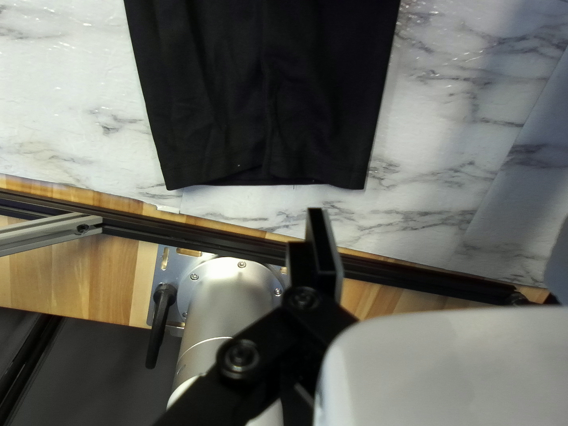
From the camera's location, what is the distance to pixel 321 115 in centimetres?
38.6

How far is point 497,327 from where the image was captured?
0.254 feet

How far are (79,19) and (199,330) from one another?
28.8cm

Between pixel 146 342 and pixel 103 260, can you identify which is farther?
pixel 146 342

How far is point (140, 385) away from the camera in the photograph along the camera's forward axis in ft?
2.702

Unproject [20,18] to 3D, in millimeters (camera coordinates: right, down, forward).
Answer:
(-219, -162, 337)

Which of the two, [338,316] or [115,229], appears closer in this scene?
[338,316]

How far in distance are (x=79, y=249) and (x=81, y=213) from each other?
0.194 feet

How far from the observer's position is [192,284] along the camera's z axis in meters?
0.469

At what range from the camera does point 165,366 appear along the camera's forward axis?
34.30 inches

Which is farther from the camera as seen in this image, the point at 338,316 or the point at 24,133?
the point at 24,133

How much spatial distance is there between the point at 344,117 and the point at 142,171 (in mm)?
203

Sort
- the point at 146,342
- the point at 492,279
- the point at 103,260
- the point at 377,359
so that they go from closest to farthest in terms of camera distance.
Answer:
the point at 377,359 → the point at 103,260 → the point at 492,279 → the point at 146,342

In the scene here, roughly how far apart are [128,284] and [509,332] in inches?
18.10

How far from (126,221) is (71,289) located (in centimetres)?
12.7

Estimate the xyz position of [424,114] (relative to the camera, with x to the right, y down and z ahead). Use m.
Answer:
(0.133, -0.093, 0.401)

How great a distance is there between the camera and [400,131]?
16.01 inches

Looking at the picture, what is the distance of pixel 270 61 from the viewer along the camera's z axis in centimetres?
36.1

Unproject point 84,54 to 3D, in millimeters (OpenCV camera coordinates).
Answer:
(-173, -138, 353)

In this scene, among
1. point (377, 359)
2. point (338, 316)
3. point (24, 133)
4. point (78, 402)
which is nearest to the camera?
point (377, 359)

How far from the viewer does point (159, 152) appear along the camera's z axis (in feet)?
1.267

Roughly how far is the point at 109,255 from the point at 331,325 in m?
0.414

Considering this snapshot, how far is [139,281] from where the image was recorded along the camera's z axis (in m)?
0.474
